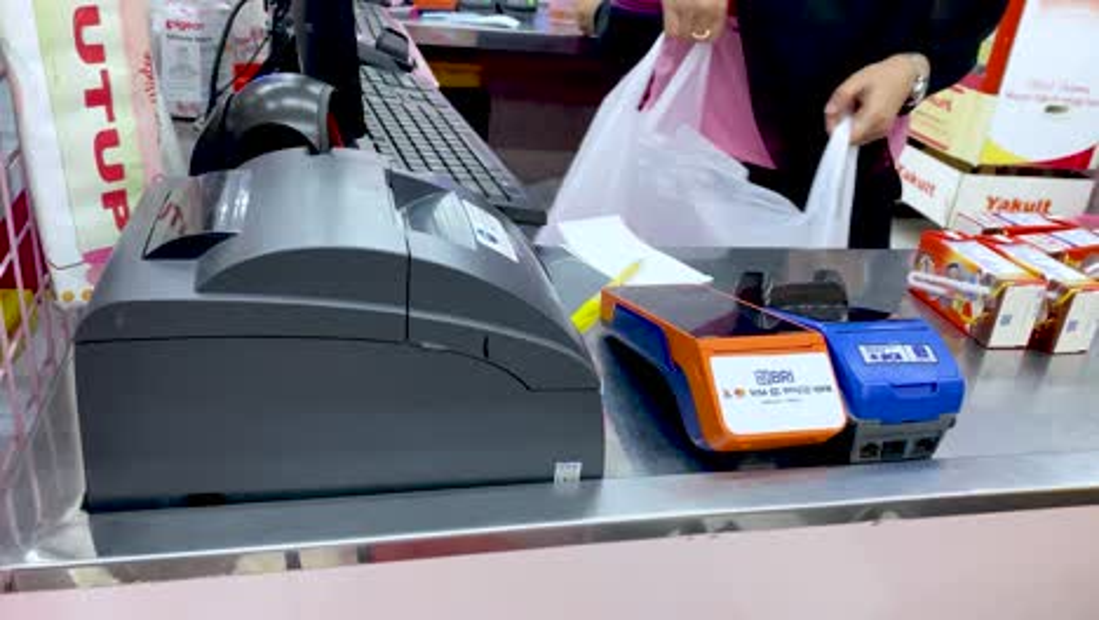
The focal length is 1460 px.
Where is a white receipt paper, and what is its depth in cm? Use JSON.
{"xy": [623, 252], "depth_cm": 95.6}
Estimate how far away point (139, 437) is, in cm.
61.5
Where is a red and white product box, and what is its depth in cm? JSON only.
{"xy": [978, 290], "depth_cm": 85.2}
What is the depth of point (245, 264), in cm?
61.2
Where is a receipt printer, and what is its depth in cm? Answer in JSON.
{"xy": [325, 341], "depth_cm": 61.9}
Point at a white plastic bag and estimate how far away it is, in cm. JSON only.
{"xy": [693, 174], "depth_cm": 99.4}
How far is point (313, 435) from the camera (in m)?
0.63
